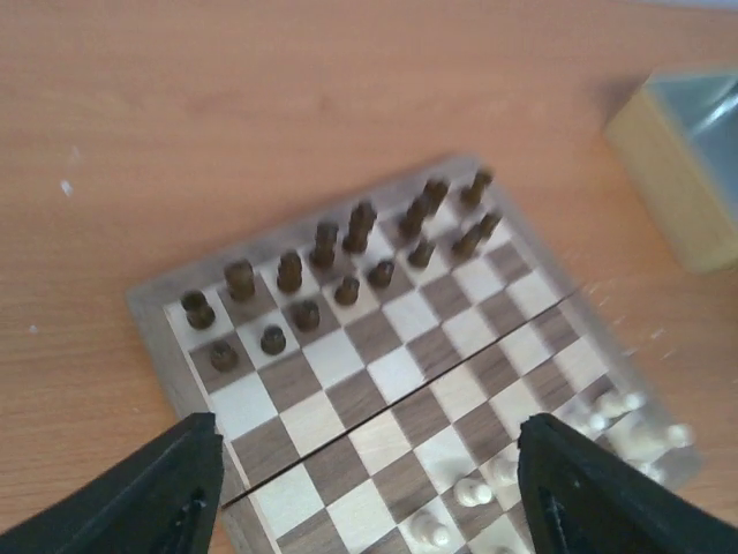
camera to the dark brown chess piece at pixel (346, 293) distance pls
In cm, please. From where the picture was taken, the dark brown chess piece at pixel (346, 293) is about 29 cm away.
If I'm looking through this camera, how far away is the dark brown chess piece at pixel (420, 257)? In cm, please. The dark brown chess piece at pixel (420, 257) is at a depth of 31 cm.
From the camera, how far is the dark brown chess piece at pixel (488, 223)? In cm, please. The dark brown chess piece at pixel (488, 223) has a depth from the camera of 33 cm.
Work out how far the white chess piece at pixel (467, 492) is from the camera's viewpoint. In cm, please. Along the camera's viewing axis, the white chess piece at pixel (467, 492) is 27 cm out.
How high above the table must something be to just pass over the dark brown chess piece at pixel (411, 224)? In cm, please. Measured up from the table, the highest point of the dark brown chess piece at pixel (411, 224) is at 7 cm.
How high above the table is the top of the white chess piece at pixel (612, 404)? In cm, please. Measured up from the table, the highest point of the white chess piece at pixel (612, 404) is at 5 cm.
